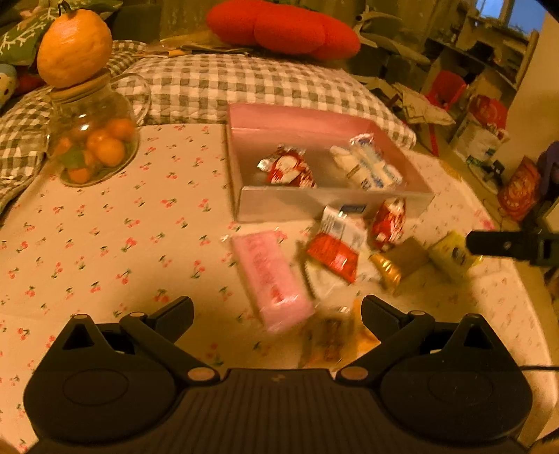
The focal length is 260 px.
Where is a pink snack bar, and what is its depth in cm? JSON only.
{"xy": [271, 279], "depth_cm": 20.1}
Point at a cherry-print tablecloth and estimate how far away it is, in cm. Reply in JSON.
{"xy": [105, 227], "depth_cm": 23.2}
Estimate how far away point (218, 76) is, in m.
0.36
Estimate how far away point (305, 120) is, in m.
0.39
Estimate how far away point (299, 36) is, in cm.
39.3
